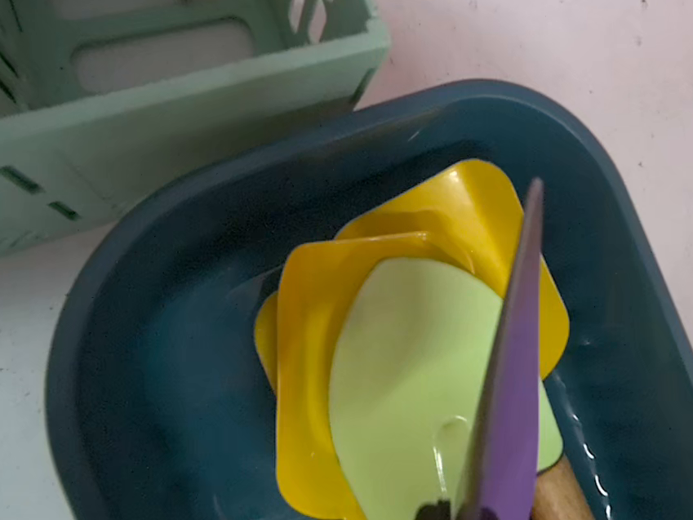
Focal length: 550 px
Given pixel (x=331, y=69) and the storage box at pixel (x=164, y=428), return the one farther from the camera.
the storage box at pixel (x=164, y=428)

Given pixel (x=111, y=138) and the mint-green file holder at pixel (x=172, y=28), return the one farther from the camera.
the mint-green file holder at pixel (x=172, y=28)

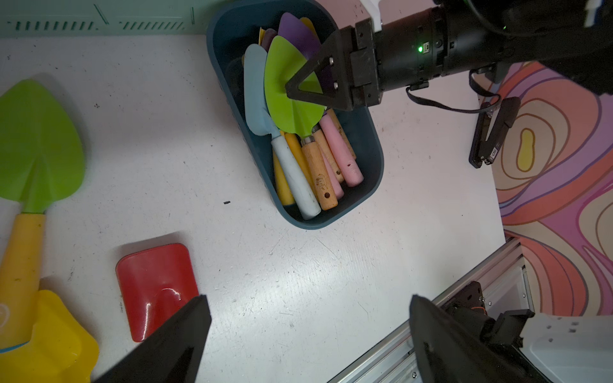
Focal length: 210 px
Given the red shovel at pixel (x=155, y=288) and pixel (x=370, y=54), return the one farther from the camera.
the red shovel at pixel (x=155, y=288)

Given pixel (x=455, y=68) and pixel (x=488, y=345), return the one farther from the camera.
pixel (x=488, y=345)

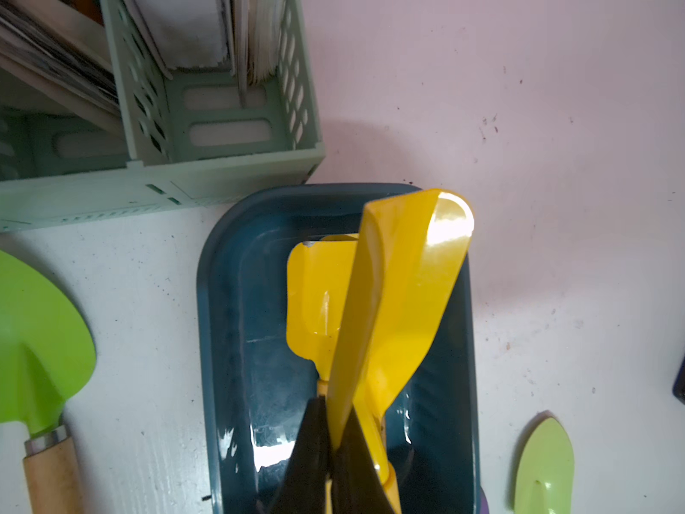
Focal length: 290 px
Given pixel (x=247, y=42) and pixel (x=118, y=244), return the one farther from the camera.
pixel (x=118, y=244)

Given pixel (x=522, y=185) and pixel (x=409, y=17), return the one farther from the camera.
pixel (x=522, y=185)

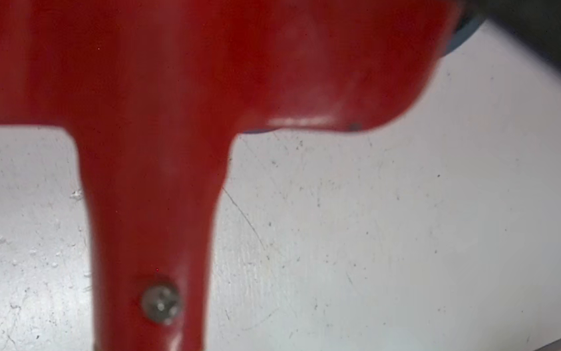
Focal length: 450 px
Given pixel (x=538, y=282) and pixel (x=329, y=318), return the one farther from the camera.
pixel (x=538, y=282)

